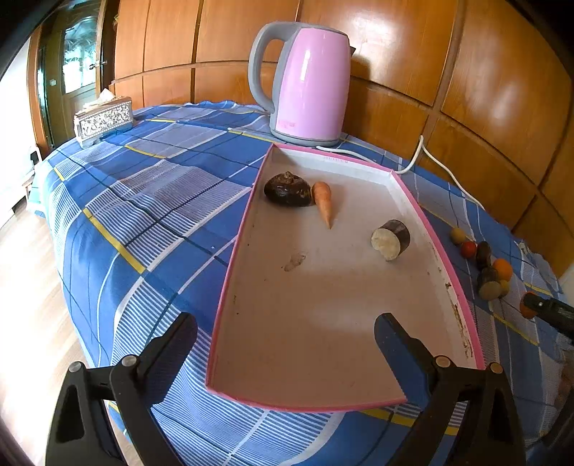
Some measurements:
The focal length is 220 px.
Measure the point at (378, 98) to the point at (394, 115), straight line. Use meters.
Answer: 0.058 m
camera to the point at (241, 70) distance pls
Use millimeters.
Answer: 502 mm
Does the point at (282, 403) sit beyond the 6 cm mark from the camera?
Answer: yep
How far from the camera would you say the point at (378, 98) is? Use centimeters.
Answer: 40.5 cm
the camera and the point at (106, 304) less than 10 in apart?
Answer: yep
